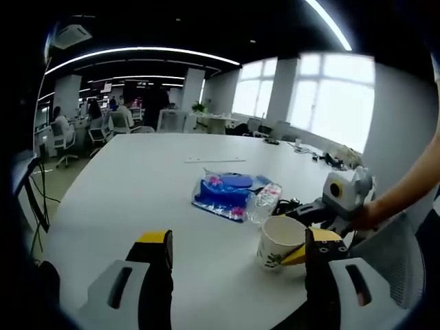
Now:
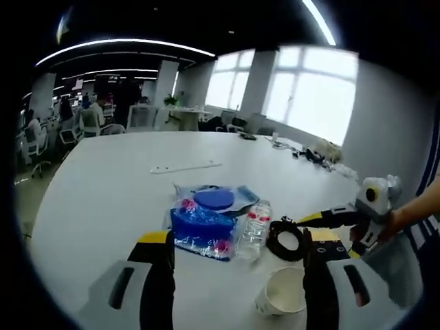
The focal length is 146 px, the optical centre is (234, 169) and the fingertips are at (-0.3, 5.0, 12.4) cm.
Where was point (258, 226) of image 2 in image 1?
[268, 197]
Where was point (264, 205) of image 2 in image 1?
[276, 185]
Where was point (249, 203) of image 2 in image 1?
[264, 185]
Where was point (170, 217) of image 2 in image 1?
[199, 186]
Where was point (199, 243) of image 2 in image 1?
[219, 207]
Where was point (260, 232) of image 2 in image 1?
[270, 201]
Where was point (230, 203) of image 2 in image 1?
[249, 185]
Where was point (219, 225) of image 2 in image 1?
[237, 193]
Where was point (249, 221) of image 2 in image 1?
[262, 193]
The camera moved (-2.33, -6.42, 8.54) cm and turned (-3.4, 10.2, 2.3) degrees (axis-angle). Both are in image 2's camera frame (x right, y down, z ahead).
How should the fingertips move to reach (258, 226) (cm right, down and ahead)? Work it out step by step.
Same point in image 1: (268, 197)
Lens distortion: too large to triangulate
Depth ≈ 25.3 cm
Right of the camera ≈ 4.3 cm
Down from the camera ≈ 10.6 cm
Offset = (right, down, depth) - fingertips = (4.3, 10.6, 25.3) - (-0.3, 5.0, 12.4) = (4.6, 5.6, 12.9) cm
If I closed now, would that point be between the fingertips? no
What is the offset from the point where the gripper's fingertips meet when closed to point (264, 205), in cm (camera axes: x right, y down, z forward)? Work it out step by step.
Same point in image 1: (276, 185)
Lens distortion: small
With the camera's turn undone = (276, 185) rotated by (3.4, -10.2, -2.3) degrees = (249, 175)
Shift in y = 175 - 205 = -30 px
Pixels from centre = 175 - 169 = 6 px
Depth = (focal length × move down - pixels from centre × move ahead) / shift = (146 × (-6.42) - 6 × 8.54) / (-30) = (-937.32 - 51.24) / (-30) = -988.56 / (-30) = 33.0 cm
Right of the camera ≈ 6.9 cm
Down from the camera ≈ 8.3 cm
Offset = (right, down, depth) - fingertips = (6.9, 8.3, 33.0) - (-0.3, 5.0, 12.4) = (7.2, 3.3, 20.6) cm
If I closed now, would that point be between the fingertips? no
